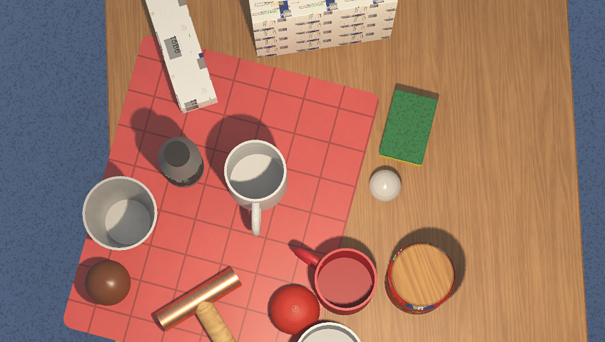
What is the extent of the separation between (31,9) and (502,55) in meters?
1.169

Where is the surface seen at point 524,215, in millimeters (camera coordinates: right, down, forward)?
(278, 56, 2394)

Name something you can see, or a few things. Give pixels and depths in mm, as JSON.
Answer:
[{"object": "bottle", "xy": [180, 162], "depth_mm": 2274}]

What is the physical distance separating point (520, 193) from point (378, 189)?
0.183 metres

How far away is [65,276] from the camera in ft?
10.722

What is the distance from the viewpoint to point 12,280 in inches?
128.65

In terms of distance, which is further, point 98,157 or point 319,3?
point 98,157

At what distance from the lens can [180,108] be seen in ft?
7.793

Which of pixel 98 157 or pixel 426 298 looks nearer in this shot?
pixel 426 298

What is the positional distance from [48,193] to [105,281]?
0.983 m

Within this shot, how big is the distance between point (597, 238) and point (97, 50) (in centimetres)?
92.0

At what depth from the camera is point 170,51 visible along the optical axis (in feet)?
7.823

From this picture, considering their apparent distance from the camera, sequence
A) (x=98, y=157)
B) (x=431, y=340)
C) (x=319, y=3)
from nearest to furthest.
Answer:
1. (x=319, y=3)
2. (x=431, y=340)
3. (x=98, y=157)

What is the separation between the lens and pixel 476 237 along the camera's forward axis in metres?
2.391

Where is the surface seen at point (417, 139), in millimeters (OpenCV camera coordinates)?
(143, -40, 2382)

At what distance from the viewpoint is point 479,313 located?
7.805ft

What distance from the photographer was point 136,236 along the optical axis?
2.389m

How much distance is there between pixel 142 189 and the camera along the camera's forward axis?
2312mm
